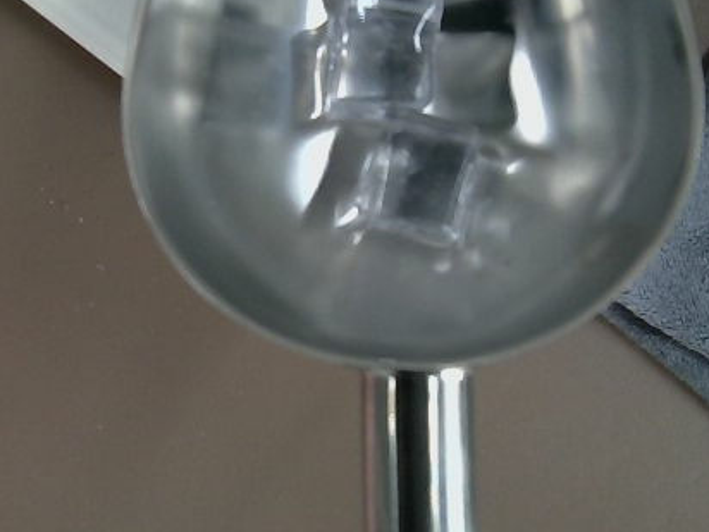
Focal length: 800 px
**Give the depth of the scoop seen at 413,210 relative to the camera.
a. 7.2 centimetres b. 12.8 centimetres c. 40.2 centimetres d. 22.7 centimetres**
b. 12.8 centimetres

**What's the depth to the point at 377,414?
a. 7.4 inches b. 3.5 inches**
b. 3.5 inches

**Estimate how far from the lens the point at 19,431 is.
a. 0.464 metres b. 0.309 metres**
b. 0.309 metres

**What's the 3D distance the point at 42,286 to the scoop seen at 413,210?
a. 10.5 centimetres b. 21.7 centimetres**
b. 21.7 centimetres

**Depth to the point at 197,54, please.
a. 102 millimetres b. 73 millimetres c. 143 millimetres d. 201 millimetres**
c. 143 millimetres

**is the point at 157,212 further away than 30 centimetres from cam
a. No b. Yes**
a. No

